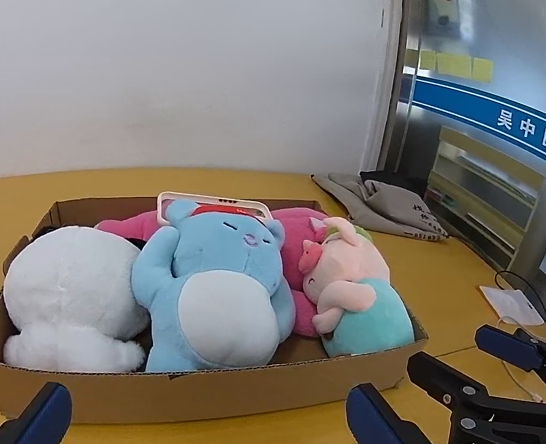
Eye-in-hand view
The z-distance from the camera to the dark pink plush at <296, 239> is 43.7 cm.
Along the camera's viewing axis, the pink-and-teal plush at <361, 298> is 32.6 cm out.
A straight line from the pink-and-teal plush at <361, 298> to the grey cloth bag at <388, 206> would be 54.2 cm long.
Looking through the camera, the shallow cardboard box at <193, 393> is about 24.1 cm away.
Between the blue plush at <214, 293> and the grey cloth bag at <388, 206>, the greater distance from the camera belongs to the grey cloth bag.
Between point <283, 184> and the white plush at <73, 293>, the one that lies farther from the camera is point <283, 184>.
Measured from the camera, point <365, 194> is 87.6 cm away.
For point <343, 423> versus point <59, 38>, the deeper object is point <59, 38>.
